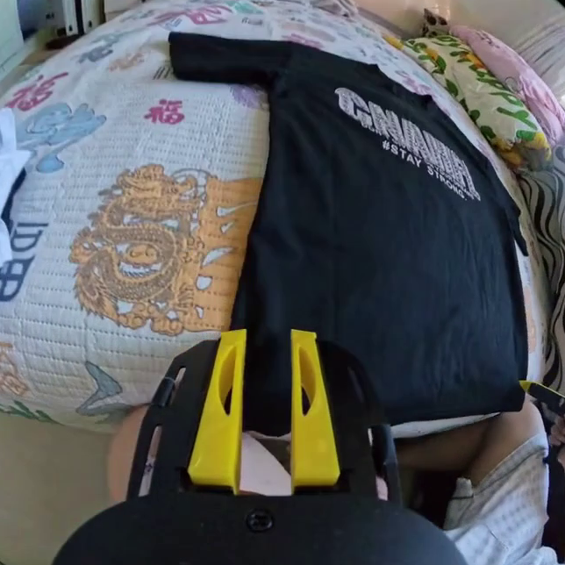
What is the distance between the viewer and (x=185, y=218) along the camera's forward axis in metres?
0.20

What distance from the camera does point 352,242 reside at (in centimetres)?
24.5

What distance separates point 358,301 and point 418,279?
100 mm

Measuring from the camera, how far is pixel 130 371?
0.14 metres

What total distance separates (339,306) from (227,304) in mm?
99

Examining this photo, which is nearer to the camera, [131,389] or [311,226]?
[131,389]

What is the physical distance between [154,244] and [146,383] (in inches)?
4.28

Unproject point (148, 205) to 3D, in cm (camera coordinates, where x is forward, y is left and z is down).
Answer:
(19.3, 11.5, -7.1)

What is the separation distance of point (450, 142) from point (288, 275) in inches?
21.28

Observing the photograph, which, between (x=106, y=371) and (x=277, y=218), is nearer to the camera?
(x=106, y=371)

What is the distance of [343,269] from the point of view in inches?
9.10

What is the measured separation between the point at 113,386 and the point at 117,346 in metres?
0.03

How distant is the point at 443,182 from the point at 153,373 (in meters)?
0.48

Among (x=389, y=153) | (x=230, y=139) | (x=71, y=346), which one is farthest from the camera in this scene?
(x=389, y=153)

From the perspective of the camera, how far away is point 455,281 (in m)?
0.30

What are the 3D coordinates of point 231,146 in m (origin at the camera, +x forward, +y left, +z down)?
(0.243, 0.052, -0.147)

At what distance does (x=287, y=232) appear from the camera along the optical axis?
221 mm

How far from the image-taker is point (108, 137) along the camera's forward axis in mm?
202

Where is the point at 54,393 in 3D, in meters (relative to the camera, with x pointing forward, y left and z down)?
(0.126, 0.179, 0.078)

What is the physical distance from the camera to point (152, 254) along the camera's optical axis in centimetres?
17.8

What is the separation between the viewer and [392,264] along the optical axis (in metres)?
0.26

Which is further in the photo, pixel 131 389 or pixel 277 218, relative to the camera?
pixel 277 218

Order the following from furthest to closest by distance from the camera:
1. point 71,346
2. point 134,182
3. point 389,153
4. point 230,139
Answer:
point 389,153
point 230,139
point 134,182
point 71,346
